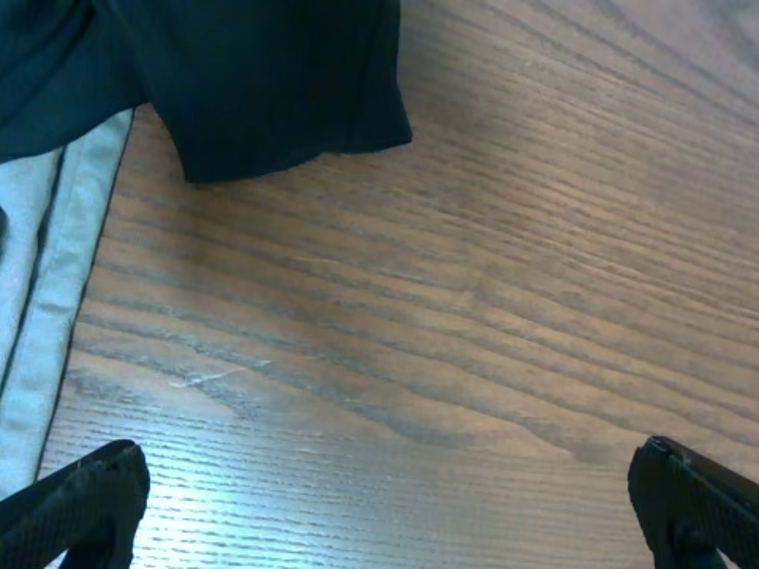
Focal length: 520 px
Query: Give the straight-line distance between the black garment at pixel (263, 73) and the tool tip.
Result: 5.8 in.
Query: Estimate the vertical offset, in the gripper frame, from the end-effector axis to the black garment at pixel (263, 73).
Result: 2.4 in up.
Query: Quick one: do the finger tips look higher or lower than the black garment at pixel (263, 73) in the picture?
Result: Lower.
